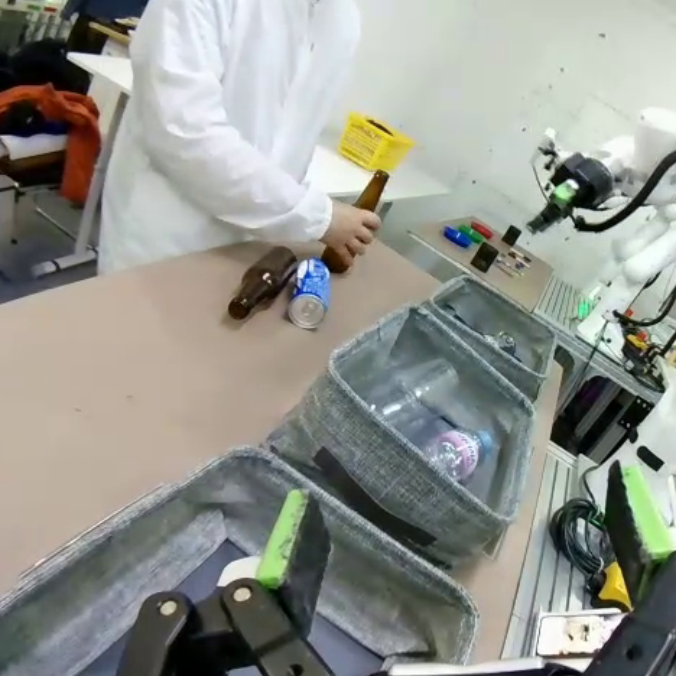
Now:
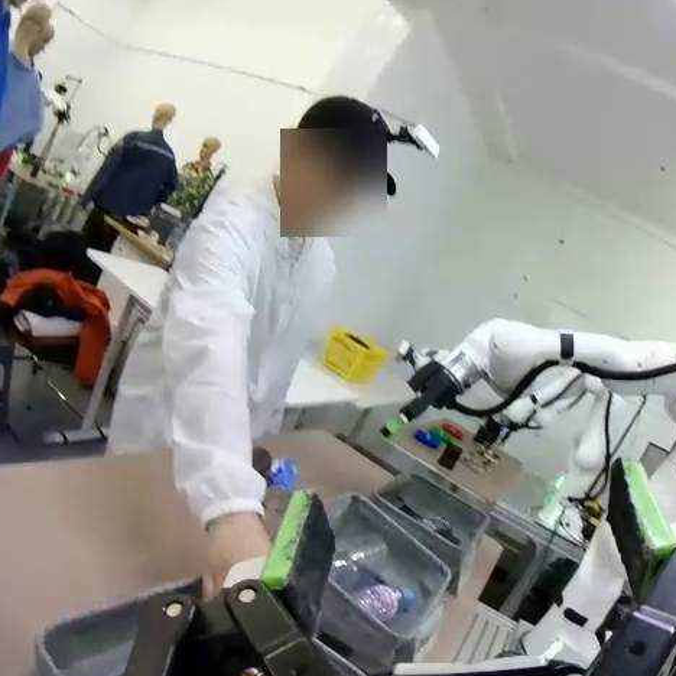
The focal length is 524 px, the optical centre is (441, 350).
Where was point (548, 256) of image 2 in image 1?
[587, 50]
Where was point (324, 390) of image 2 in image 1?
[345, 181]
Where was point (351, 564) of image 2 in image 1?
[415, 402]
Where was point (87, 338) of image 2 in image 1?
[74, 152]
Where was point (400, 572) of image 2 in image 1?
[470, 408]
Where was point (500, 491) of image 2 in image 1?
[536, 299]
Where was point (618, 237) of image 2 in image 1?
[665, 39]
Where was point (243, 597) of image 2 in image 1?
on the gripper
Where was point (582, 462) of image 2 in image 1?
[632, 274]
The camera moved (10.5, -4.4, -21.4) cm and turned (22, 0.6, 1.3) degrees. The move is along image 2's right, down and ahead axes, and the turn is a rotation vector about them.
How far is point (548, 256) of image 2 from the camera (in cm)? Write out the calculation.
Match in image 1: (587, 50)
Lens distortion: too large to triangulate
Depth ≈ 345.9 cm
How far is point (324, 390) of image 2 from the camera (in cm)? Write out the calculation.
Match in image 1: (345, 181)
Lens distortion: too large to triangulate
Depth ≈ 185.3 cm
